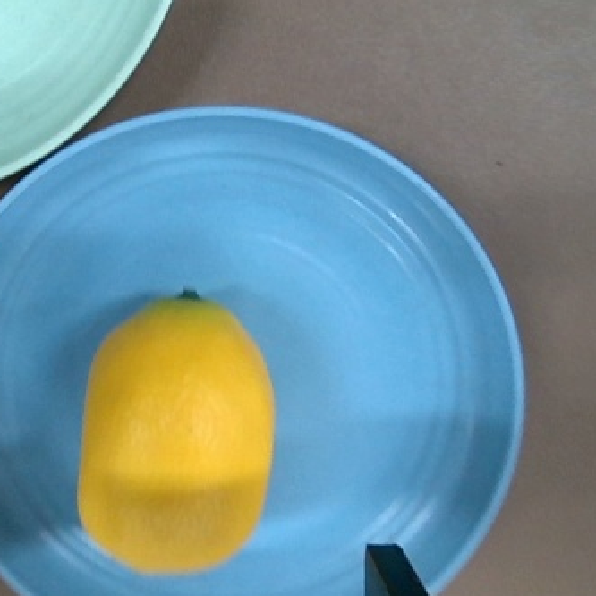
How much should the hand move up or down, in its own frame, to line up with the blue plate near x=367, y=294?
It's 5.6 cm up.
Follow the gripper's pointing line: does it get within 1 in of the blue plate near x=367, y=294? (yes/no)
no
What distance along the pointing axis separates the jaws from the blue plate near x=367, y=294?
7.4 cm or so.
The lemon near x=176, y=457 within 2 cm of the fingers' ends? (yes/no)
no
